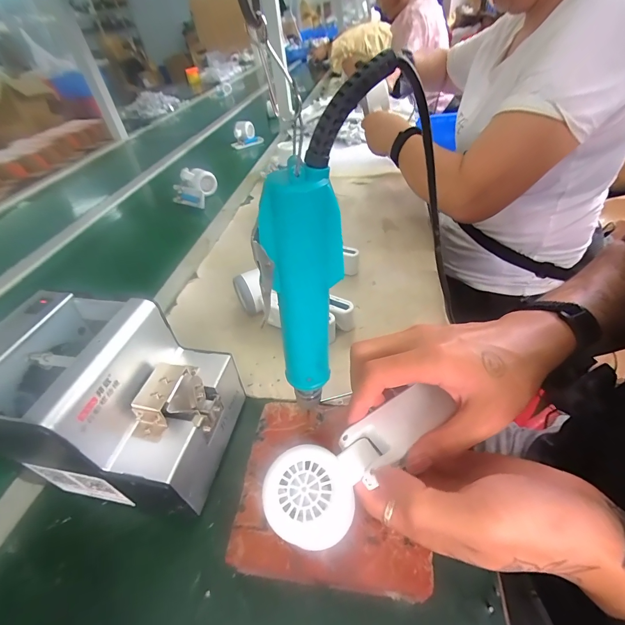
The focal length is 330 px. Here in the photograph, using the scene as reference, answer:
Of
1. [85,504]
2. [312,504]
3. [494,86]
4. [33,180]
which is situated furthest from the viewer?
[33,180]

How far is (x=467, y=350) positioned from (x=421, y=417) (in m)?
0.059

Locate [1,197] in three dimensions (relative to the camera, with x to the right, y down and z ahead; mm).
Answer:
(-959, -355, 1019)

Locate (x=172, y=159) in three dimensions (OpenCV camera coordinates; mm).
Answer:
(-467, -509, 1101)

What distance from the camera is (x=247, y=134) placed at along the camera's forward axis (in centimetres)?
114.5

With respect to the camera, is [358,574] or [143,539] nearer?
[358,574]

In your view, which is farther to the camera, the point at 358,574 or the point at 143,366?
the point at 143,366

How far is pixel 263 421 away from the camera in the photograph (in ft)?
1.021

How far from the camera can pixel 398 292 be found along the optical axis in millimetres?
484

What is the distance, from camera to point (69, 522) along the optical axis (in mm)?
297

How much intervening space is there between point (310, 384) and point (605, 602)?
197 millimetres

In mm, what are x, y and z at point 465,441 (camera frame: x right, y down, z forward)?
(102, 86, 220)

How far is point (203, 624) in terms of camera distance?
0.789 feet

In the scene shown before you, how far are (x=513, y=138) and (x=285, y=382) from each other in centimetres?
43.8

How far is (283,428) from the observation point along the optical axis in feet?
0.999

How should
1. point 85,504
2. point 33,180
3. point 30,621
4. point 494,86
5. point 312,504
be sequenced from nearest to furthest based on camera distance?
point 312,504 → point 30,621 → point 85,504 → point 494,86 → point 33,180

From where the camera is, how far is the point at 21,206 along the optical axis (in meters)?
1.002

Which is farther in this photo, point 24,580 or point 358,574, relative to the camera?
point 24,580

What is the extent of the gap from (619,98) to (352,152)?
2.065 ft

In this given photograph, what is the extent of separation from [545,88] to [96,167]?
145.9 cm

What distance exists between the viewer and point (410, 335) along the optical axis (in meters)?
0.249

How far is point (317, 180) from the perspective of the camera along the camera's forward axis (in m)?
0.161

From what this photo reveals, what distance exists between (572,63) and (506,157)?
0.118 metres
